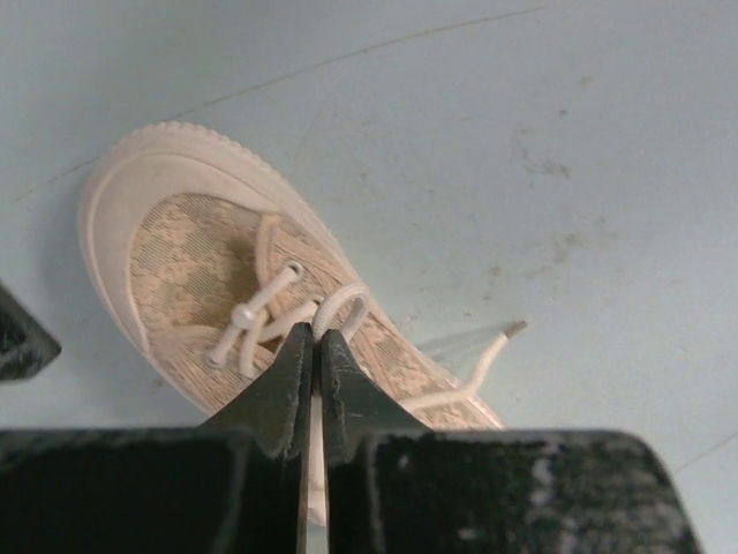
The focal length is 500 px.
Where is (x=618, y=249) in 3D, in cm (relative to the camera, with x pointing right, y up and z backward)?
(12.5, 1.4, -26.2)

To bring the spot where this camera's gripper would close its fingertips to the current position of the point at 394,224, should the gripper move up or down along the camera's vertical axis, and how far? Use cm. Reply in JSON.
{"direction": "up", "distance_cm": 4.4}

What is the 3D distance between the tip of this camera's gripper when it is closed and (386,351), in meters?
0.055

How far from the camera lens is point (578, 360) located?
0.271 metres

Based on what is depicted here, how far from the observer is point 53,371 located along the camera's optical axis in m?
0.236

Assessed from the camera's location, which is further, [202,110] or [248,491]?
[202,110]

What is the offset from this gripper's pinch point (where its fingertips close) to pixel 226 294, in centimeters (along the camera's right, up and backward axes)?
(-4.5, 1.1, -5.6)

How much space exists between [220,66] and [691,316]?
0.882 feet

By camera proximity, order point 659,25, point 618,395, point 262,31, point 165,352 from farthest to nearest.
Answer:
point 618,395
point 659,25
point 262,31
point 165,352

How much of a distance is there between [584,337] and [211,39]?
0.235m

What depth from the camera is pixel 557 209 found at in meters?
0.253

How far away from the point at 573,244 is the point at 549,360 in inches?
2.44

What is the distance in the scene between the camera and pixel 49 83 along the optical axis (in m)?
0.211

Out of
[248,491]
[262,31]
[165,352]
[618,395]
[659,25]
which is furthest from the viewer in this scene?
[618,395]

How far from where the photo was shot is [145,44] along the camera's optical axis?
21.4 cm

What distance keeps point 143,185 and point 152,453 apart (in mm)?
168

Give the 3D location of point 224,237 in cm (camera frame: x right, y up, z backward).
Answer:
(-5.8, 1.6, -19.5)

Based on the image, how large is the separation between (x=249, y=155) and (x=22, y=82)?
111 millimetres

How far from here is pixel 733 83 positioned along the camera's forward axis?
9.94 inches

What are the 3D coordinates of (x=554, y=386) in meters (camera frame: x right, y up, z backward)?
(0.098, -0.058, -0.272)

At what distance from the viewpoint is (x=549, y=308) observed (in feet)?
0.863

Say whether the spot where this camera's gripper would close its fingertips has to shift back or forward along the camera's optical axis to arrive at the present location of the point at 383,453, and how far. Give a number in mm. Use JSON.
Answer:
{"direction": "back", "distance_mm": 114}

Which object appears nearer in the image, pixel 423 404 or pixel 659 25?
pixel 423 404

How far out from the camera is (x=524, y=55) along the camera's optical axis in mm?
237

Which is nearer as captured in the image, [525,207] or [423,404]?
[423,404]

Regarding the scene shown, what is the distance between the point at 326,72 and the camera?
22.7 cm

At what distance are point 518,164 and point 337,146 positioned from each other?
8.8 cm
